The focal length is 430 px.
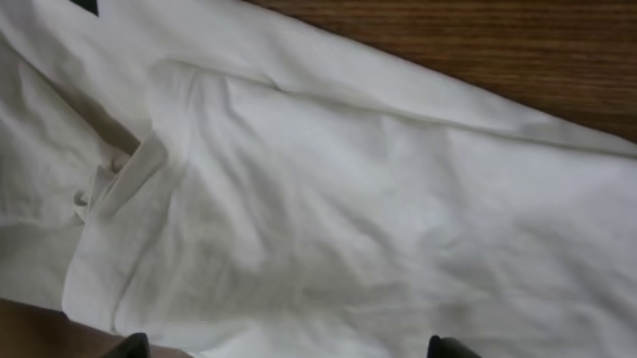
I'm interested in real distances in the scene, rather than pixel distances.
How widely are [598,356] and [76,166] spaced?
9.91 inches

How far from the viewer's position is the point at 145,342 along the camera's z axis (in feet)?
0.288

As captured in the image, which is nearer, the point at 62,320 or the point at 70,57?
the point at 70,57

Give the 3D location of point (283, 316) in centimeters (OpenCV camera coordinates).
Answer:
(-1.6, 6.2, 18.9)

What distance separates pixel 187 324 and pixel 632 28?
208mm

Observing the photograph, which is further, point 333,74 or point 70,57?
point 70,57

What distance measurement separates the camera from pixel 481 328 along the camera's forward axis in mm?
179

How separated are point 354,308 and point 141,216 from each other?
0.351 ft

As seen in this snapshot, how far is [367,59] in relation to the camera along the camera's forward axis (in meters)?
0.179

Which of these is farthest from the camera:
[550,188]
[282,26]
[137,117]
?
[137,117]

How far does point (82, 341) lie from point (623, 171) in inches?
11.35

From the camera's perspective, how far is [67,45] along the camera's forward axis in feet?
0.718

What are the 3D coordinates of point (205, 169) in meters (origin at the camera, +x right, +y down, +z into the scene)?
(-0.053, -0.004, 0.197)

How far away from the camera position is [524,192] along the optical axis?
16.9 centimetres

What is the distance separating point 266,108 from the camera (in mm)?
190

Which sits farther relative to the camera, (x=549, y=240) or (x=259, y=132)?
(x=259, y=132)

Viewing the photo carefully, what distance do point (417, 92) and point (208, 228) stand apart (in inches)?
4.34

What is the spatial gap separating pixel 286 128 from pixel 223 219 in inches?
2.03

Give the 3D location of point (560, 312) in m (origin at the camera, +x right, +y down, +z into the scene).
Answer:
(0.095, 0.053, 0.170)

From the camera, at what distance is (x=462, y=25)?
16.8 cm

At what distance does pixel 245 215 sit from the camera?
0.195 metres

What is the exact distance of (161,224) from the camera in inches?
7.76

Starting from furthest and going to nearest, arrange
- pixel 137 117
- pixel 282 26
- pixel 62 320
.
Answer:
pixel 62 320 > pixel 137 117 > pixel 282 26
